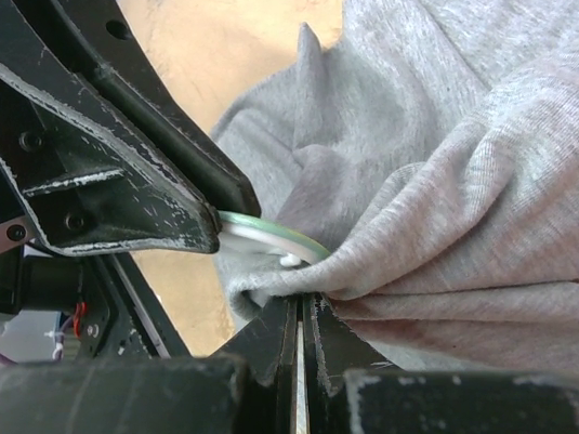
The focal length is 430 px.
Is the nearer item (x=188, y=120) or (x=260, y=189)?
(x=188, y=120)

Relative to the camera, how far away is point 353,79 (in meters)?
0.260

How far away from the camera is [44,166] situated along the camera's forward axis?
0.140 m

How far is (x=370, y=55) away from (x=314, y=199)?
0.302ft

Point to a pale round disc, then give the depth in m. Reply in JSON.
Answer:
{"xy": [264, 233], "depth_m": 0.117}

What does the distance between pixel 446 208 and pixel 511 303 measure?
4.0cm

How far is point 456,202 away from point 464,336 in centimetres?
5.2

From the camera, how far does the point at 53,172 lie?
141 millimetres

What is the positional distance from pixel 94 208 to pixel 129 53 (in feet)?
0.165

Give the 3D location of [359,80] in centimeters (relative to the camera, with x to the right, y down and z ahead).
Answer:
(4.2, -8.1, 25.6)

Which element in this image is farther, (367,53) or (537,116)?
(367,53)

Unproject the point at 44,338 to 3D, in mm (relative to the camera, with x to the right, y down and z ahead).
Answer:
(-334, 166, 581)

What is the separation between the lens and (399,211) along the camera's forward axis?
0.129 m

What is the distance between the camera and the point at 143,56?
0.454 feet

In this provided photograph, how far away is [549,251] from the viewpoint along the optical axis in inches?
5.32

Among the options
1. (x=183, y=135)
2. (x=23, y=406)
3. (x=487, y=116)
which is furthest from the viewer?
(x=487, y=116)

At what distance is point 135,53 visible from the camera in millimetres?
138

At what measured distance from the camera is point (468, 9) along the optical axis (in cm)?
22.0
